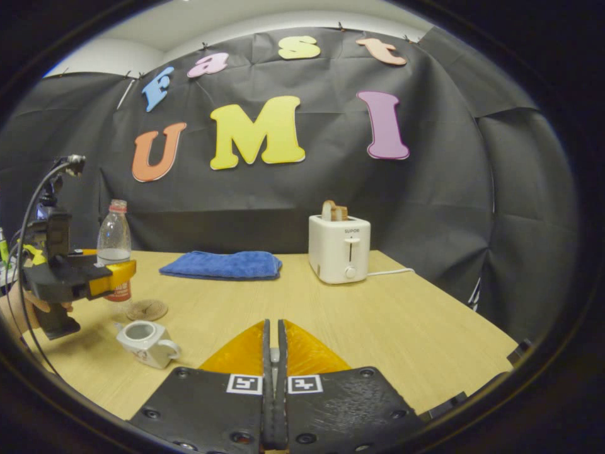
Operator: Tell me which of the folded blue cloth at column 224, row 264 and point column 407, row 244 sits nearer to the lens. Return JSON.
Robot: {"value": "folded blue cloth at column 224, row 264"}
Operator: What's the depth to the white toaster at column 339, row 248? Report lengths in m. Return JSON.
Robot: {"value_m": 0.47}
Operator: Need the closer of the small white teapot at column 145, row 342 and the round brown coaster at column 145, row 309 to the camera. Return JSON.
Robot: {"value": "small white teapot"}
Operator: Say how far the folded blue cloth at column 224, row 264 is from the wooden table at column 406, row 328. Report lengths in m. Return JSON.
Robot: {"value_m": 0.51}
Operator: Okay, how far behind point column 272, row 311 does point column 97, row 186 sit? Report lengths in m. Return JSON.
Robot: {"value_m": 0.37}
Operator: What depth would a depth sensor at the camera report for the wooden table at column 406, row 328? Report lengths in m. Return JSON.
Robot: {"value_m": 0.28}
